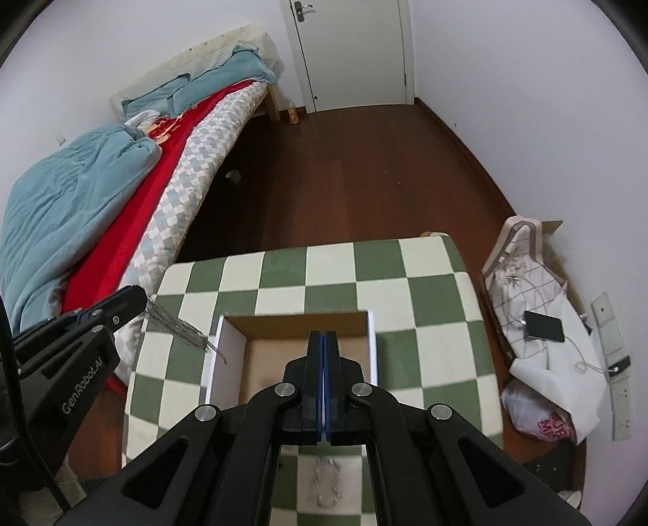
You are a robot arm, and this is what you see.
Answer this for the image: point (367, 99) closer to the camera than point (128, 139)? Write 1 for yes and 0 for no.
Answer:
0
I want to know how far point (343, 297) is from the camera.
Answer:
36.4 cm
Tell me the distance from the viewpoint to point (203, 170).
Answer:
73.6 cm
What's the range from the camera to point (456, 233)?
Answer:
96.0 cm
